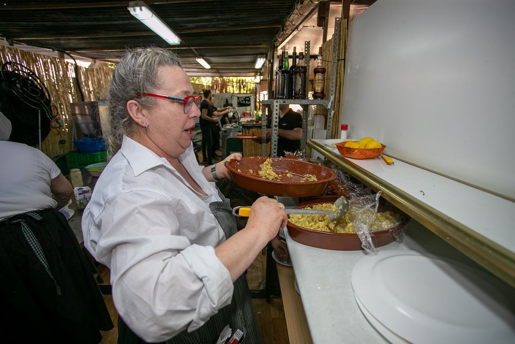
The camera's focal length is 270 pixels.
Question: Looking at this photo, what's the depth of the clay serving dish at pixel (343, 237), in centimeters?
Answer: It's about 74.4 cm away.

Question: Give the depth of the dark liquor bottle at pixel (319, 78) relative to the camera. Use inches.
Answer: Somewhere near 58.3 in.

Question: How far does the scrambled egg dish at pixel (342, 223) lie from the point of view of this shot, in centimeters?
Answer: Roughly 85.7 cm from the viewpoint.

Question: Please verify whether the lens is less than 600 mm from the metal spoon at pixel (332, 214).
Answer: no

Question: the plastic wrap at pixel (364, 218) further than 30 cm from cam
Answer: yes

